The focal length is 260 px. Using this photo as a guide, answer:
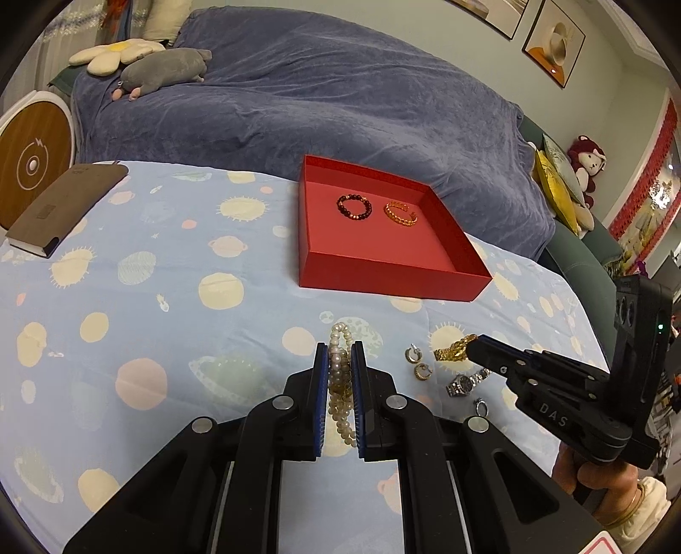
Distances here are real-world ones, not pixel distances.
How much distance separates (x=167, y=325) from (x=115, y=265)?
10.5 centimetres

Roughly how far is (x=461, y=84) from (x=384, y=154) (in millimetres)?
905

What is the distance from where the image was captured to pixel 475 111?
107.8cm

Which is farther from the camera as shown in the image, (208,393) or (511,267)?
(511,267)

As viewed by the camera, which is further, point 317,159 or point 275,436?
point 317,159

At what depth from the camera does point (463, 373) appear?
0.257m

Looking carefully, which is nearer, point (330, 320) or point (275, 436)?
point (275, 436)

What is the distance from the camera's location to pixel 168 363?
17.0 cm

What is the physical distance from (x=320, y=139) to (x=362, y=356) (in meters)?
0.785

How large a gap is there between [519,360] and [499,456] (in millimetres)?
129

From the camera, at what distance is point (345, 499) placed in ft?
0.478

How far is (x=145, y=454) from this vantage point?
0.384ft

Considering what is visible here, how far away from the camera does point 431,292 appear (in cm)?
30.5

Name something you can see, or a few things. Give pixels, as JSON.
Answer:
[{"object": "pearl bracelet", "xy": [341, 384]}]

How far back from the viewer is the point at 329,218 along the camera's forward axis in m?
0.364

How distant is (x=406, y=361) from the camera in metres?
0.247

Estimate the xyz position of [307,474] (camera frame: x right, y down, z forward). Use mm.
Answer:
(-25, 134, 152)

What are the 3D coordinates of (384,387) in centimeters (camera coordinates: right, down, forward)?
(1.5, 3.6, 8.9)
